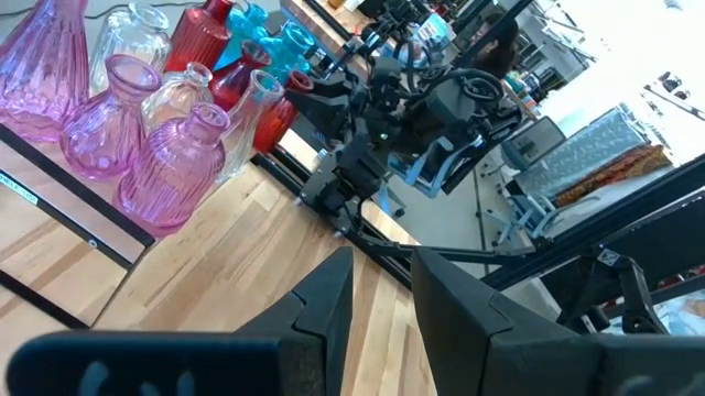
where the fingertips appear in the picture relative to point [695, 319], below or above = above
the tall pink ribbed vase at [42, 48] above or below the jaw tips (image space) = above
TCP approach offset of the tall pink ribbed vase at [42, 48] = 18cm
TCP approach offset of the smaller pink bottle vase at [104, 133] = 18cm
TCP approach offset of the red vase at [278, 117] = 37cm
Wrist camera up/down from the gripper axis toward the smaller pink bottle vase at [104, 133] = up
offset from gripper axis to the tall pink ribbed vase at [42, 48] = 24cm left; 7cm up
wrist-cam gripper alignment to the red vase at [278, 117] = 11cm left; 0cm up
